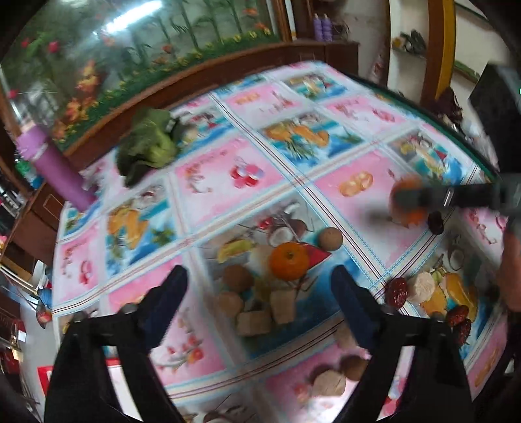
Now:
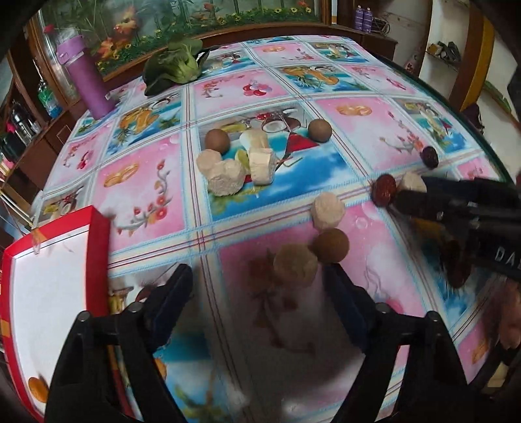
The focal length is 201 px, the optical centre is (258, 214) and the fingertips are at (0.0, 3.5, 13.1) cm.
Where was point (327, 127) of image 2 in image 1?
[339, 234]
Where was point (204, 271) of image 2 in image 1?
[256, 397]
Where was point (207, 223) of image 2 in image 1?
[246, 361]
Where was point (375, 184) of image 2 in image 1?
[388, 287]
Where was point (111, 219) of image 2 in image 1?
[147, 355]
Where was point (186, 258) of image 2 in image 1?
[238, 390]
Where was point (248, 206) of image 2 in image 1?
[279, 342]
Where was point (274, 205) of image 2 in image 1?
[302, 335]
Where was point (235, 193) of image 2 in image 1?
[264, 333]
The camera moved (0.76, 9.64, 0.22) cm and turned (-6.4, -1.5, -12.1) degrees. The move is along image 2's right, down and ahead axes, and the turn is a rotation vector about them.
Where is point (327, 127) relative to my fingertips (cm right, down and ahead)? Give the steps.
In image 1: (339, 234)
Lens distortion: too large to triangulate
Estimated depth ≈ 16.4 cm
Right of the camera ≈ 6.4 cm
Down from the camera ≈ -8.0 cm
From the fingertips = (right, down, depth) − fingertips = (6.4, -8.0, 16.4) − (0.0, 3.5, 13.1) = (6.4, -11.5, 3.3) cm
Between the fingers? no
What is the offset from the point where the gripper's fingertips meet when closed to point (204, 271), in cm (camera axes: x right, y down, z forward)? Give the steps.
In image 1: (256, 397)
Lens distortion: too large to triangulate
Estimated depth ≈ 12.7 cm
Right of the camera ≈ -3.6 cm
Down from the camera ≈ 3.8 cm
From the fingertips = (right, down, depth) − fingertips = (-3.6, 3.8, 12.7) − (0.0, 3.5, 13.1) = (-3.6, 0.3, -0.4) cm
Between the fingers? maybe
